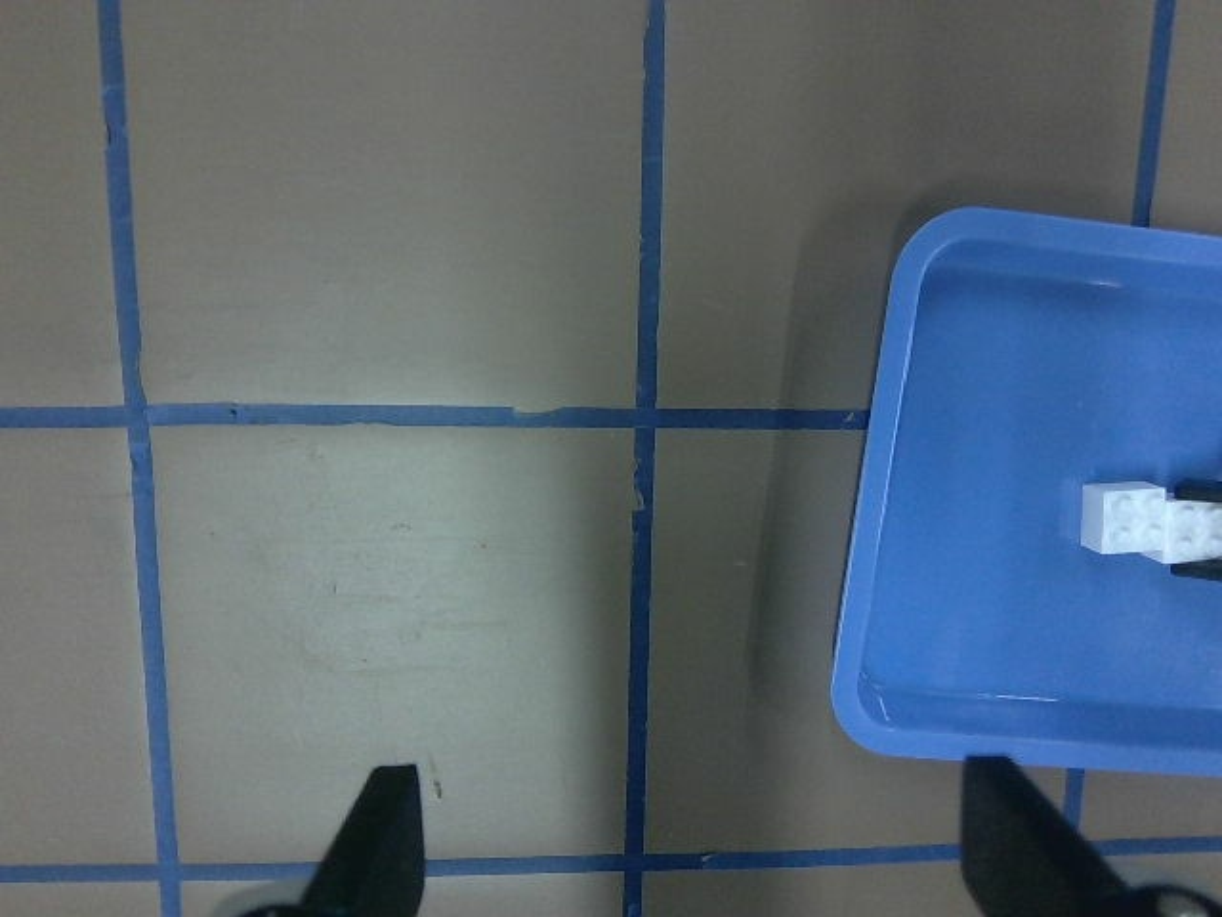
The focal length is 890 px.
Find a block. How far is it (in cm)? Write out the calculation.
Pixel: (1121, 514)
Edge pixels: (1123, 482), (1123, 553)
Size in pixels = 553 - 482 = 71 px
True size ~ 3.5 cm
Distance from the camera = focal length * true size / size in pixels = 890 * 3.5 / 71 = 43.9 cm
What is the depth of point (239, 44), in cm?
39.2
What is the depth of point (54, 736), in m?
0.440
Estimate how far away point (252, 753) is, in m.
0.449
